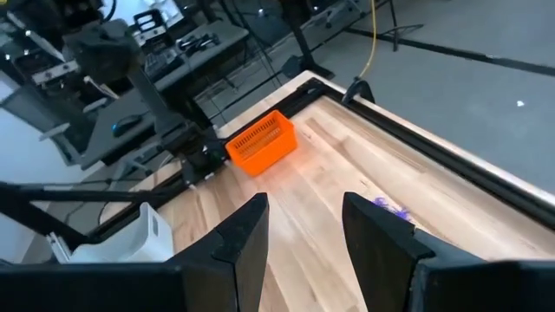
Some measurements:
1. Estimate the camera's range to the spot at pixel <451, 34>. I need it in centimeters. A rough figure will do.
That's 216cm.
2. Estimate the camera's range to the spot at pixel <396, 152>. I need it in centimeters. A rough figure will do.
That's 50cm.
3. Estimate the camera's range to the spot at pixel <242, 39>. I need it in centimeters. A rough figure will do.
That's 103cm.
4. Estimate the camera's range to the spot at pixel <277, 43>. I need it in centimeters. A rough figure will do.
That's 357cm.
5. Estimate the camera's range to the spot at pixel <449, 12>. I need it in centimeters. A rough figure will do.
That's 239cm.
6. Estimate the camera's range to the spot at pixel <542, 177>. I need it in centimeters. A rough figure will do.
That's 117cm.
